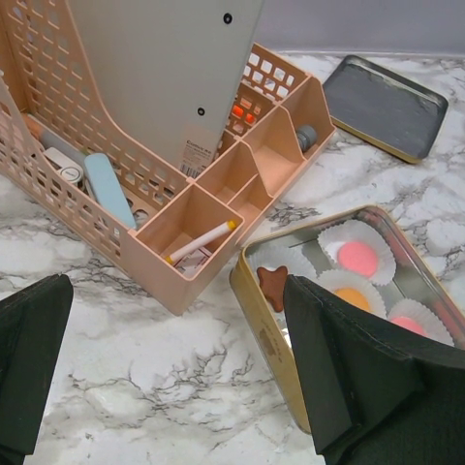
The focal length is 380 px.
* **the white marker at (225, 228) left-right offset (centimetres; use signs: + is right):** +3.7
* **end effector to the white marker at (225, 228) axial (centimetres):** 15.1
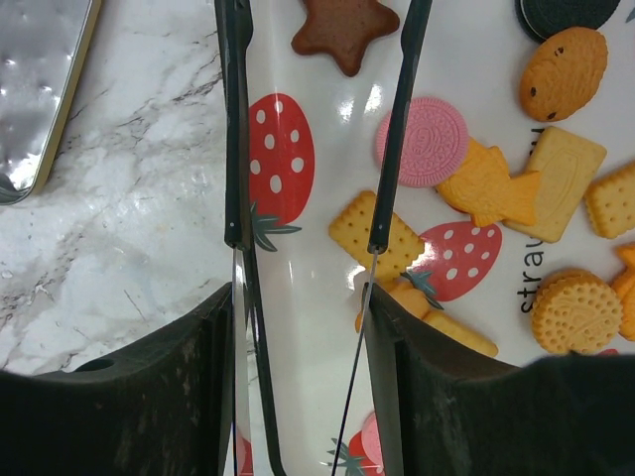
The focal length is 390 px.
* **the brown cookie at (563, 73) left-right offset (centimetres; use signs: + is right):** +12.3
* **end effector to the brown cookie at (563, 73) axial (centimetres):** 9.9
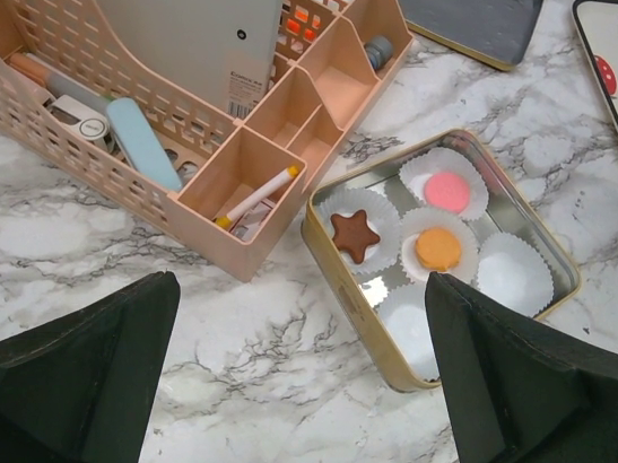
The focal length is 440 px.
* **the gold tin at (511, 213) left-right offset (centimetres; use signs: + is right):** +18.5
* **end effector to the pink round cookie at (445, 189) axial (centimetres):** 23.2
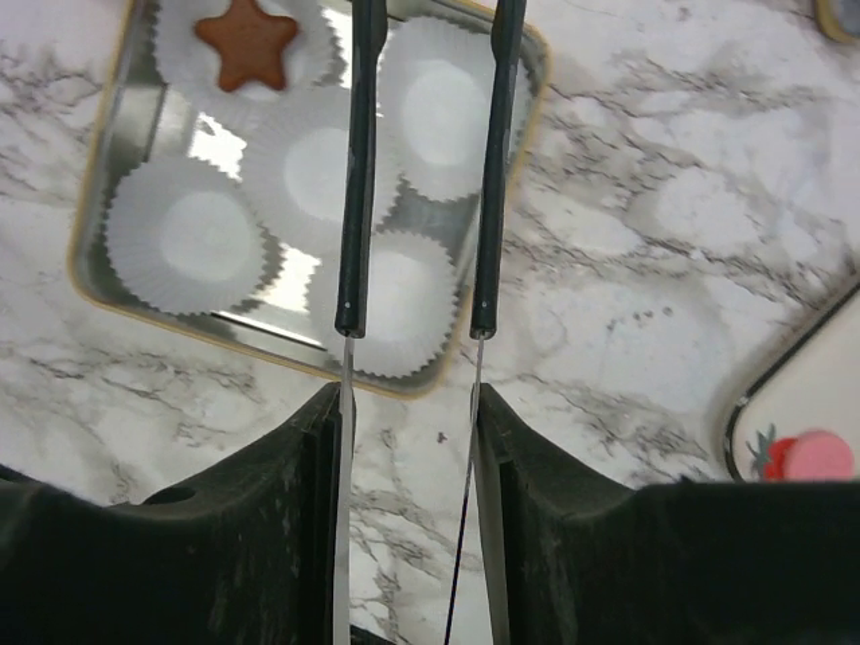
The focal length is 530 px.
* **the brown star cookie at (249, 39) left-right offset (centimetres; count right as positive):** -8.6
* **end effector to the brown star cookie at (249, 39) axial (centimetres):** 19.7
